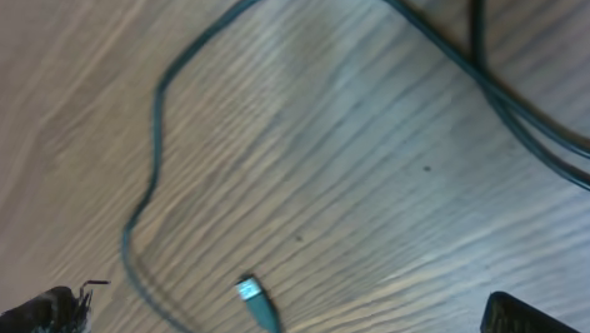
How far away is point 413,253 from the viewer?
236 mm

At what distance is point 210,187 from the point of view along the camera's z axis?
0.839ft

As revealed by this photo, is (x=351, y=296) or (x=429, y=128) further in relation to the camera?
(x=351, y=296)

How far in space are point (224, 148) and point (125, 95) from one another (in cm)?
6.9

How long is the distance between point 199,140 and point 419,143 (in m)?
0.126

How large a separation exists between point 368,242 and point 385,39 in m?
0.116

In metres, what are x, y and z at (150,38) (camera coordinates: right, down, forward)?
(-0.080, -0.071, 0.223)

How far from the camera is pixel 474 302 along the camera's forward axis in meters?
0.239

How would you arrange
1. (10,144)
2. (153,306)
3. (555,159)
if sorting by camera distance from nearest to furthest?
(555,159)
(10,144)
(153,306)

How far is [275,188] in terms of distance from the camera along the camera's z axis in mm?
243

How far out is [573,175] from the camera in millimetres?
194

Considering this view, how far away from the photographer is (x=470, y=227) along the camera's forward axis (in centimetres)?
22.0

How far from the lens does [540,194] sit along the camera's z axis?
20.2cm

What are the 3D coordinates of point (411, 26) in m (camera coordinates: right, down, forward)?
(0.053, -0.064, 0.185)

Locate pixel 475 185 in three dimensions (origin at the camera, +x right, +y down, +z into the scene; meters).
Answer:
(0.093, 0.010, 0.209)

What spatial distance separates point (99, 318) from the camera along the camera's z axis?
352mm

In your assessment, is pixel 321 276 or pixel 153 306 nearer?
pixel 321 276

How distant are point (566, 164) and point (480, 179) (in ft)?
0.125

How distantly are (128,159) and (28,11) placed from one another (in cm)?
10.5

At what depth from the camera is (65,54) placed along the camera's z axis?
0.243m

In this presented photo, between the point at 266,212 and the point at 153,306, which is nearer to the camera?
the point at 266,212

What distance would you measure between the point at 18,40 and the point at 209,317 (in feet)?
0.757

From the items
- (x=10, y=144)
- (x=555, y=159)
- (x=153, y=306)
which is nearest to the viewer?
(x=555, y=159)
